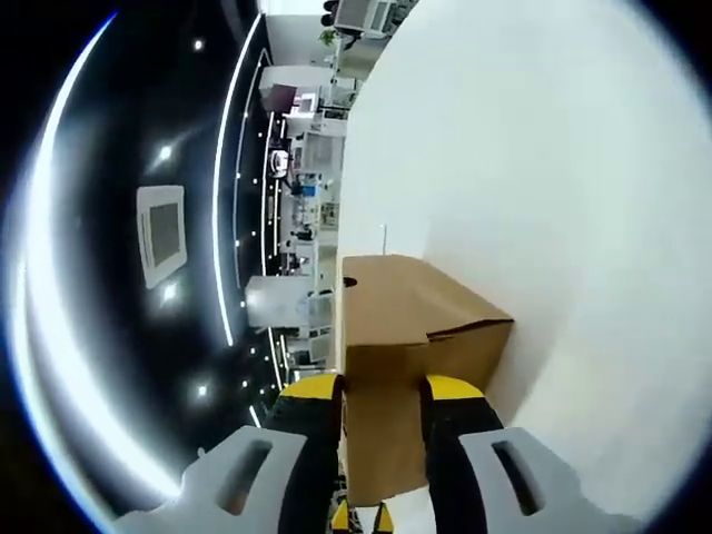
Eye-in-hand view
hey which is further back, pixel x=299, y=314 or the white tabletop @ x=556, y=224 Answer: It would be pixel x=299, y=314.
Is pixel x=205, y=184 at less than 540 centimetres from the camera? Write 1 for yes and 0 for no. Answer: 1
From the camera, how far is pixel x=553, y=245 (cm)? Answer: Pixel x=553, y=245 sits about 10.7 centimetres away.
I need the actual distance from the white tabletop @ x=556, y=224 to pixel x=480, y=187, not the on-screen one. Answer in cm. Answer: They're about 7.9 centimetres apart.
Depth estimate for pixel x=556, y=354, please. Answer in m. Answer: About 0.101 metres.
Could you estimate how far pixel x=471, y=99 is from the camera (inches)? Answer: Somewhere near 6.2 inches.
